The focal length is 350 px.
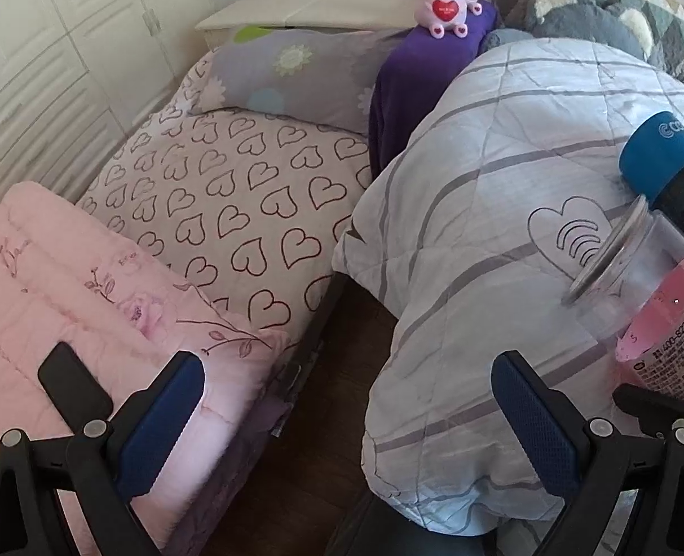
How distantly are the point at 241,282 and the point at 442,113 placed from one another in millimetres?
538

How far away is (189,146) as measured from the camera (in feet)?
3.004

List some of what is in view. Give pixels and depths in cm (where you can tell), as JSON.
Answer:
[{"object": "pink folded quilt", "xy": [42, 288]}, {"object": "round striped quilt", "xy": [494, 176], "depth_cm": 19.4}]

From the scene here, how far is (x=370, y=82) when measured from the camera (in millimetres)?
758

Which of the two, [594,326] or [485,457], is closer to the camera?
[594,326]

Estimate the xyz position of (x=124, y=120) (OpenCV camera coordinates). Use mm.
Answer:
(-1048, -727, 1295)

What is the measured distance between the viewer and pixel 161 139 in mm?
961

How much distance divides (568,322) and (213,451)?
0.435 m

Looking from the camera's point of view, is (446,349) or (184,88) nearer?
(446,349)

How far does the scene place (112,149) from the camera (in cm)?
130.6

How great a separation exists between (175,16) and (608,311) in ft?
6.370

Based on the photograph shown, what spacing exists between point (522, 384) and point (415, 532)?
254 mm

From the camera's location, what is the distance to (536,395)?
0.267 feet

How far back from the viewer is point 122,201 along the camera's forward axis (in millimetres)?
855

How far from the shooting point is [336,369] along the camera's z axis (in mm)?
873

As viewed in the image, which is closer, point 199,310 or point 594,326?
point 594,326

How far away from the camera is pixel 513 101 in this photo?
0.227m

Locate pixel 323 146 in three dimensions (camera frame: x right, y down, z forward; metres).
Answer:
(-0.046, -0.327, 0.825)
